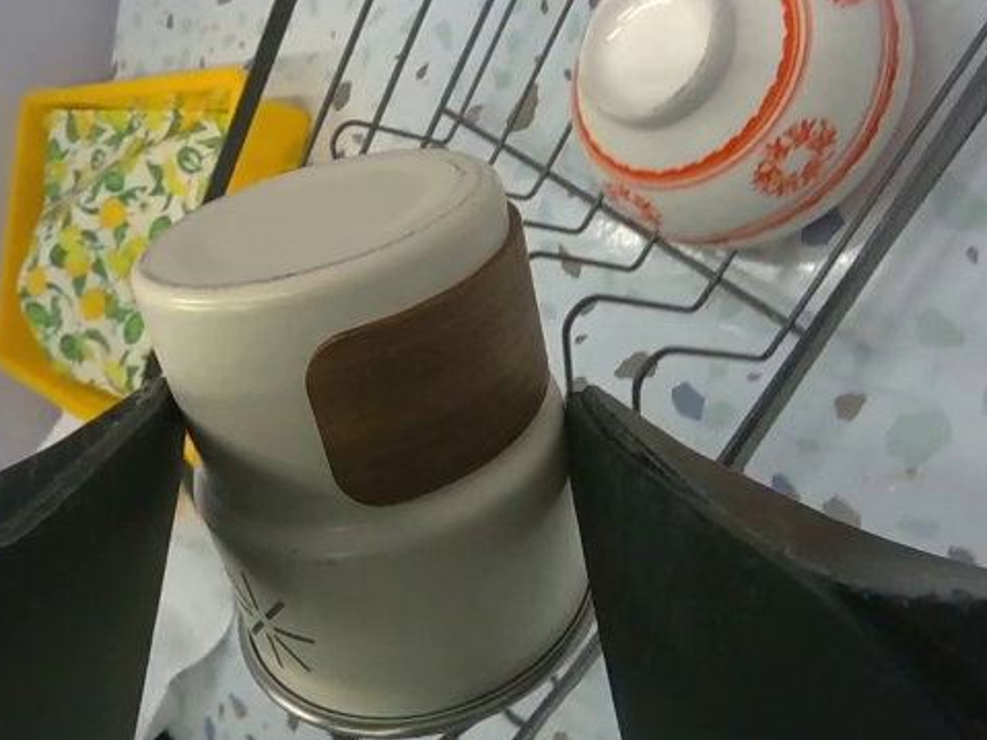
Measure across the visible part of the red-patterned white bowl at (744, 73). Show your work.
True size ≈ 9.8 cm
Opposite edges: (579, 57), (901, 111)
Apparent size = √((901 − 579)² + (111 − 57)²) = 326 px
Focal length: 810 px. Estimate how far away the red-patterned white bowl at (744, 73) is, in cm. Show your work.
Distance = focal length × true size ÷ apparent size = 810 × 9.8 ÷ 326 = 24.3 cm
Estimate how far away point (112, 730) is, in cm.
10.8
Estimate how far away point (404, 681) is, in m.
0.131
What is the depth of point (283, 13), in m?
0.344
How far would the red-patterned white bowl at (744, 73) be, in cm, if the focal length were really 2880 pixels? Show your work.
Distance = focal length × true size ÷ apparent size = 2880 × 9.8 ÷ 326 = 86.6 cm
